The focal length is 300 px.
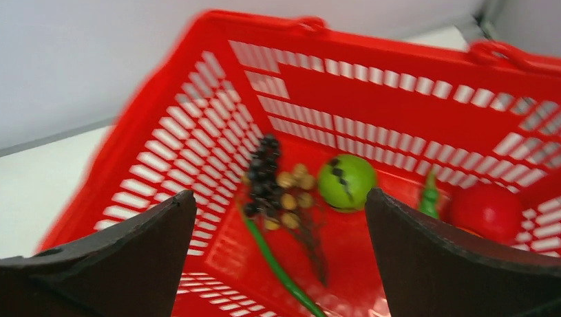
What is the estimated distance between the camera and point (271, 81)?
389mm

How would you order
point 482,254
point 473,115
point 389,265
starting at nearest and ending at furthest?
point 482,254
point 389,265
point 473,115

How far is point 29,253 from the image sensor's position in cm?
56.7

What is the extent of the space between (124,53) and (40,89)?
200mm

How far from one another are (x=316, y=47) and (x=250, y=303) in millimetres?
326

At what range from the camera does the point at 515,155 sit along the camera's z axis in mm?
306

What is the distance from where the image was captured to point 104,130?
649 mm

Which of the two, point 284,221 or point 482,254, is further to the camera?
point 284,221

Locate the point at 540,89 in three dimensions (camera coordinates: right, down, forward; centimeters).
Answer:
(20.1, -5.4, 22.7)

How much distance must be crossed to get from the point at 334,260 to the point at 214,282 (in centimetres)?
17.4

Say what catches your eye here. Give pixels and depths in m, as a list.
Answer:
- green stem (277,267): 0.418 m
- red fruit (486,211): 0.332 m
- green fruit (346,182): 0.378 m

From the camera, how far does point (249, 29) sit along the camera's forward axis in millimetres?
317

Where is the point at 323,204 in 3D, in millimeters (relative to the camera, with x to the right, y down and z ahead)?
(66, 70, 450)

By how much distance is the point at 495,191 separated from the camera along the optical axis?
340mm

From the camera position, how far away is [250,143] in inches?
19.10

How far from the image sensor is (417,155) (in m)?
0.382

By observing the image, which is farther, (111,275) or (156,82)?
(156,82)

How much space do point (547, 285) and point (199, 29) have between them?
353 mm
